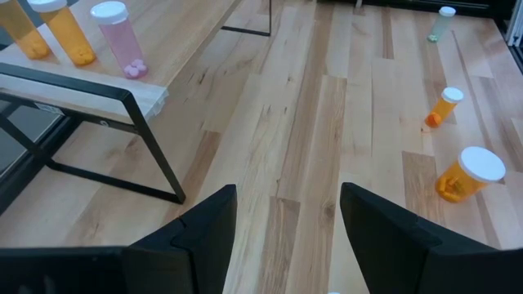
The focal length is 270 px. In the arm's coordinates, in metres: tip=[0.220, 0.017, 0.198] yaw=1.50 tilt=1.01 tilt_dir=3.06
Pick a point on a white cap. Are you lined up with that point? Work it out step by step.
White cap: at (482, 164)
Spot straight below the gripper: (268, 292)
Gap right in the image ≈ 0.239 m
Gap up in the image ≈ 0.118 m
Image right, in the arm's axes = (cos(yaw), sin(yaw)) = (cos(1.50), sin(1.50)) = (0.071, 0.997)
Image up, in the arm's axes = (-sin(yaw), cos(yaw)) = (-0.997, 0.071)
Move = gap right × image right + gap up × image up = 0.239 × (0.071, 0.997) + 0.118 × (-0.997, 0.071) = (-0.101, 0.247) m
New position = tip + move = (0.220, 0.017) + (-0.101, 0.247) = (0.119, 0.264) m
Length of the move = √((-0.101)² + 0.247²) = 0.267 m
Lined up (within 0.02 m)? 0.267 ≥ 0.02, so no
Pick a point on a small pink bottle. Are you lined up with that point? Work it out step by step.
Small pink bottle: at (109, 12)
Spot straight below the gripper: (268, 292)
Gap right in the image ≈ -0.133 m
Gap up in the image ≈ 0.160 m
Image right, in the arm's axes = (cos(yaw), sin(yaw)) = (cos(1.50), sin(1.50)) = (0.071, 0.997)
Image up, in the arm's axes = (-sin(yaw), cos(yaw)) = (-0.997, 0.071)
Move = gap right × image right + gap up × image up = -0.133 × (0.071, 0.997) + 0.160 × (-0.997, 0.071) = (-0.169, -0.121) m
New position = tip + move = (0.220, 0.017) + (-0.169, -0.121) = (0.051, -0.104) m
Length of the move = √((-0.169)² + (-0.121)²) = 0.208 m
Lined up (within 0.02 m)? 0.208 ≥ 0.02, so no
